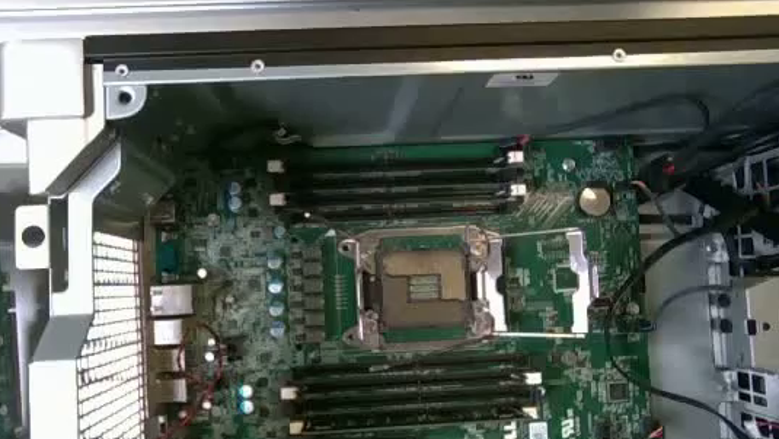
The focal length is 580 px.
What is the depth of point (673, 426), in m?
0.377
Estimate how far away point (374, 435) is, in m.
0.355
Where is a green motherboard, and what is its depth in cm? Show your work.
Pixel: (399, 305)
Opposite edges: (184, 354), (604, 347)
Span in pixels = √((604 − 184)² + (354 − 347)²) = 420 px
Physical span ≈ 26.4 cm
Depth = focal length × physical span / span in pixels = 580 × 26.4 / 420 = 36.5 cm
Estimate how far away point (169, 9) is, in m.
0.385
